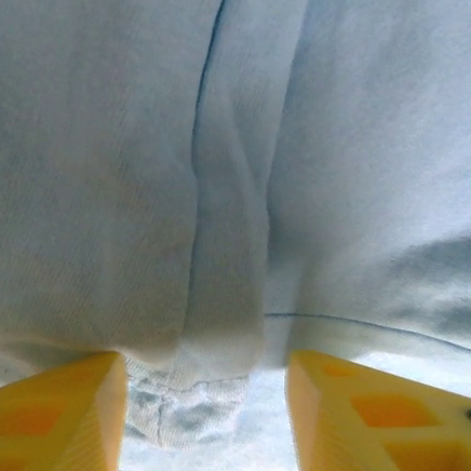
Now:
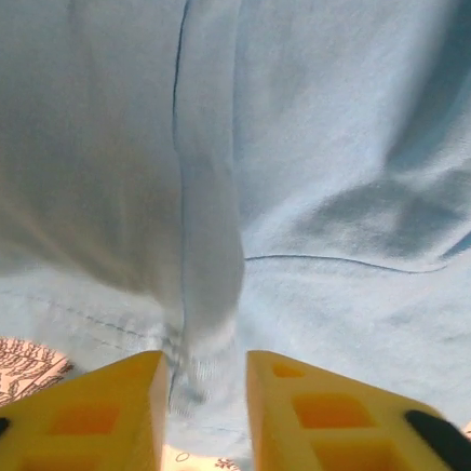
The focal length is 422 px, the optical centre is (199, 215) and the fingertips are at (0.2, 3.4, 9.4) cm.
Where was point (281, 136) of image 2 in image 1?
[366, 160]
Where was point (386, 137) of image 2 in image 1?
out of view
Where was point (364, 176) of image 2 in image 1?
out of view
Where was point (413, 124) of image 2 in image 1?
out of view
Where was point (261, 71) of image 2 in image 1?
[357, 60]
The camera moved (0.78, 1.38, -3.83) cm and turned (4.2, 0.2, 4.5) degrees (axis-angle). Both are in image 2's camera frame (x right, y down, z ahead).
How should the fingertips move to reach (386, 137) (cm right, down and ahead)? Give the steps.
In image 1: out of view, so can't triangulate
Estimated depth ≈ 11.3 cm
Right of the camera = (x − centre x) × depth / focal length = (386 − 199) × 11.3 / 422 = 5.0 cm
Down from the camera = (y − centre y) × depth / focal length = (137 − 215) × 11.3 / 422 = -2.1 cm
From the fingertips = (right, down, depth) − fingertips = (5.0, -2.1, 11.3) − (0.2, 3.4, 9.4) = (4.8, -5.5, 1.9) cm
Between the fingers? no
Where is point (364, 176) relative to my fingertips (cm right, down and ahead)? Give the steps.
In image 1: out of view, so can't triangulate
Estimated depth ≈ 11.8 cm
Right of the camera = (x − centre x) × depth / focal length = (364 − 199) × 11.8 / 422 = 4.6 cm
Down from the camera = (y − centre y) × depth / focal length = (176 − 215) × 11.8 / 422 = -1.1 cm
From the fingertips = (right, down, depth) − fingertips = (4.6, -1.1, 11.8) − (0.2, 3.4, 9.4) = (4.4, -4.5, 2.4) cm
Between the fingers? no
